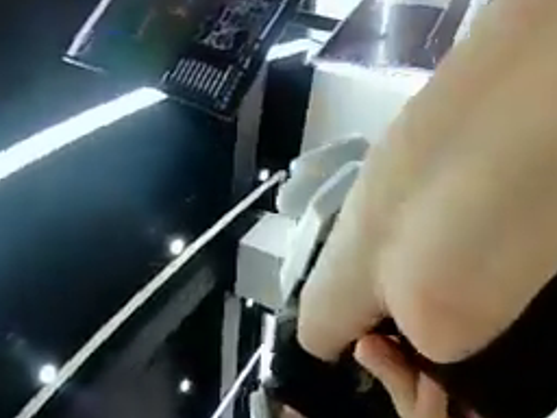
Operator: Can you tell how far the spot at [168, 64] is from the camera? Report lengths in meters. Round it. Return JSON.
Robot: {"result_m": 0.8}
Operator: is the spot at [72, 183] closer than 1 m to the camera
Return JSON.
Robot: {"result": false}
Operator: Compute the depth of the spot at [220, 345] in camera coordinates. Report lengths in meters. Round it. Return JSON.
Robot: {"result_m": 5.4}
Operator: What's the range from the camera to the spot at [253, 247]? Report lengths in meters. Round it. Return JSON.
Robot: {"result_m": 4.6}
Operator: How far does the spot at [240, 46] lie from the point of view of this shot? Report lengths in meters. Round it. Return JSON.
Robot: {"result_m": 0.8}
